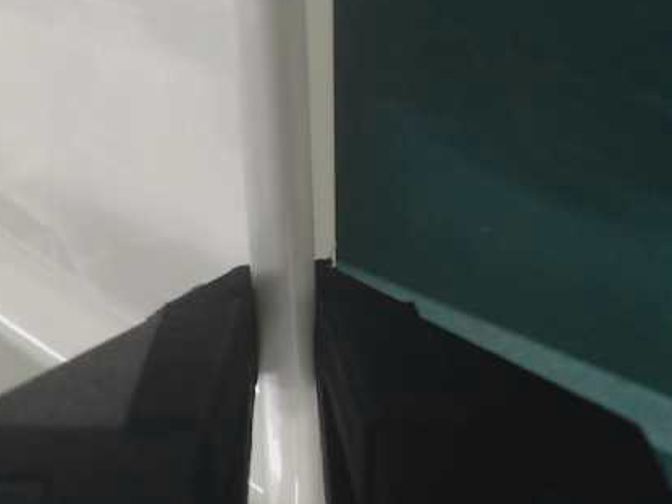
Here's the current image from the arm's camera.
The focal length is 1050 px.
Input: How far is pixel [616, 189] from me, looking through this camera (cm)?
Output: 17.4 cm.
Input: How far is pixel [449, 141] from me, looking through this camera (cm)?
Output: 18.9 cm.
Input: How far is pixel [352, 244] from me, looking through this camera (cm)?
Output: 21.3 cm.
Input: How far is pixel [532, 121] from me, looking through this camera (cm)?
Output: 17.9 cm.
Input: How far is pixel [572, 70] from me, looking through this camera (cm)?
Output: 17.1 cm.
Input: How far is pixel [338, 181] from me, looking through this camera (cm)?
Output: 20.9 cm.
